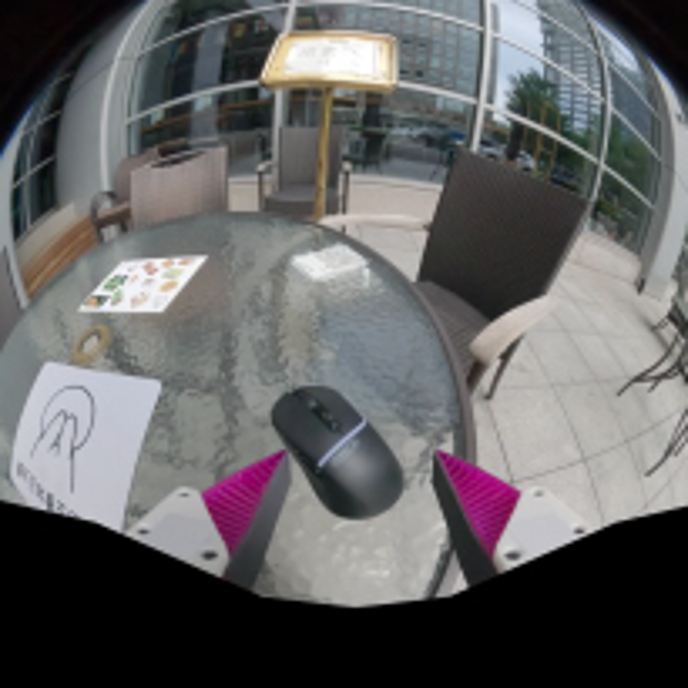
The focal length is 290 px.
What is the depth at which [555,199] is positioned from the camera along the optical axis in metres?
0.610

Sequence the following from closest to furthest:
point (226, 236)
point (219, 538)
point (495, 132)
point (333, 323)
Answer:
point (219, 538), point (333, 323), point (226, 236), point (495, 132)

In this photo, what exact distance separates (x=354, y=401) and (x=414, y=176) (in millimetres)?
2918

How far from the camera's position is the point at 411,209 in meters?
2.554

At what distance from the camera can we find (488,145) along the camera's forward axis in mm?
2137

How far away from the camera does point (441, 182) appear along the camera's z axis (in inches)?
99.50

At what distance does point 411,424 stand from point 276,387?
4.82 inches

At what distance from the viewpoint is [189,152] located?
1.009m

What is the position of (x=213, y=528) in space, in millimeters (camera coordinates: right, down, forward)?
(-45, 63, 77)

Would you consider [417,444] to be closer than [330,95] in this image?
Yes

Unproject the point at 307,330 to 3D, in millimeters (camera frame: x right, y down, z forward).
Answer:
(-40, -15, 317)

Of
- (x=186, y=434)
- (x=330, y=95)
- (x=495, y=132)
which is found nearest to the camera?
(x=186, y=434)

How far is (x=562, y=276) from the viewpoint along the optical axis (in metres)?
2.326

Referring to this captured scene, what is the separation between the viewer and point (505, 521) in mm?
76

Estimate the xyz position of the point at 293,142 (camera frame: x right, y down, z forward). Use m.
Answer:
(-0.416, -1.586, 1.896)

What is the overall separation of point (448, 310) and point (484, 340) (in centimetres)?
52.2

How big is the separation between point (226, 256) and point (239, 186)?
2.612 m

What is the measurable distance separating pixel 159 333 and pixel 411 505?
0.319m

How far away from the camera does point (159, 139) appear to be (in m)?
2.138

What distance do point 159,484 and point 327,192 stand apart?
2158mm

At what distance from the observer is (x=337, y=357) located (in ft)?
0.956

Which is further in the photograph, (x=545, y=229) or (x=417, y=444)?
(x=545, y=229)

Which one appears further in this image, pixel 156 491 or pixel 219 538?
pixel 156 491
